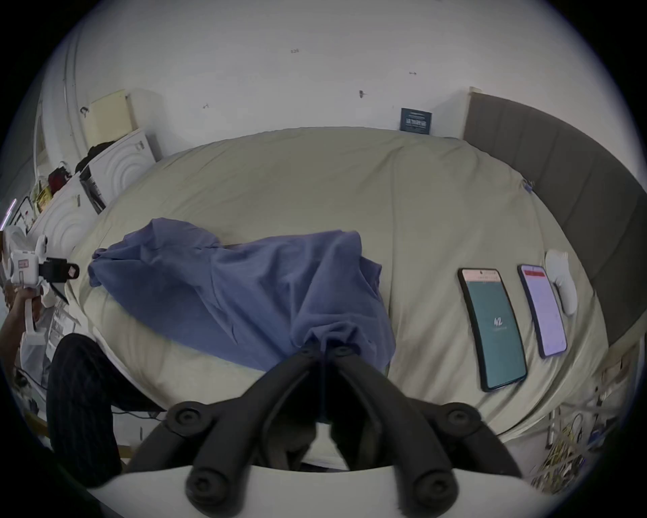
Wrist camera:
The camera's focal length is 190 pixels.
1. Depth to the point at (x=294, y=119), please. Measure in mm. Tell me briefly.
Estimated at 910 mm.
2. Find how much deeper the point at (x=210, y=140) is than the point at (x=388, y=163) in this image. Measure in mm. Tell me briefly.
The point at (x=210, y=140) is 587 mm farther back.
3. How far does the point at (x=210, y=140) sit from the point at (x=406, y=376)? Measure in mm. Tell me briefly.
Around 1555 mm.
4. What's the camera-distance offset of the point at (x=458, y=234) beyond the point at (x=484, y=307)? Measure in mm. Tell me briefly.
The gap is 84 mm.
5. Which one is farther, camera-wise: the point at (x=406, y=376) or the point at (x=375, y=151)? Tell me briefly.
The point at (x=375, y=151) sits farther back.
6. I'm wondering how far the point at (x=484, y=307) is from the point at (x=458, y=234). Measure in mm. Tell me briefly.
roughly 133 mm
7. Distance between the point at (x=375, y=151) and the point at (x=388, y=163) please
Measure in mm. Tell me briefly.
That's roughly 94 mm.
